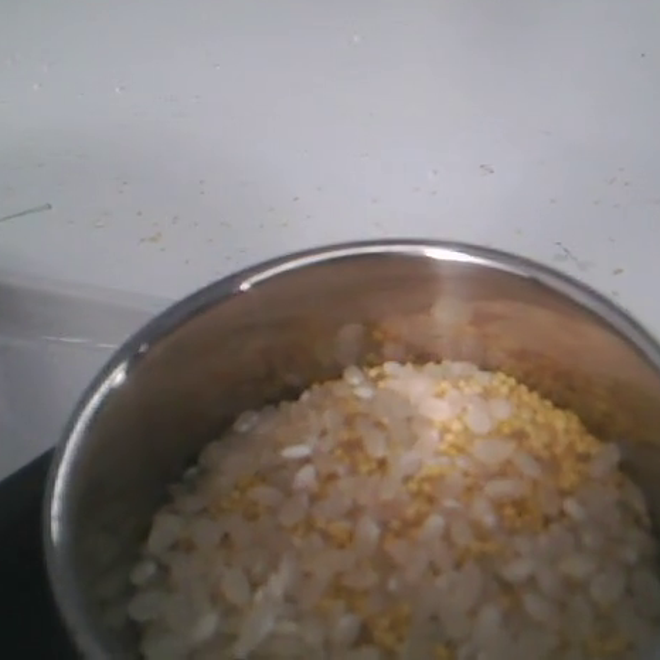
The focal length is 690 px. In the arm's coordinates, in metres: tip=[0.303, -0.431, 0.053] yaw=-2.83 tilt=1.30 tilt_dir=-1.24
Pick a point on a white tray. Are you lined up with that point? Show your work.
White tray: pixel (38, 337)
Going straight down, the gripper lands at: (388, 474)
Gap right in the picture ≈ -0.100 m
Gap up in the picture ≈ 0.075 m
Picture right, in the arm's axes = (cos(yaw), sin(yaw)) = (cos(-2.83), sin(-2.83)) = (-0.952, -0.307)
Picture up, in the arm's axes = (-sin(yaw), cos(yaw)) = (0.307, -0.952)
Move = gap right × picture right + gap up × picture up = -0.100 × (-0.952, -0.307) + 0.075 × (0.307, -0.952) = (0.118, -0.041) m
Goal = tip + move = (0.303, -0.431) + (0.118, -0.041) = (0.421, -0.472) m
Distance to move = √(0.118² + (-0.041)²) = 0.125 m
Lined up (within 0.02 m)? 0.125 ≥ 0.02, so no
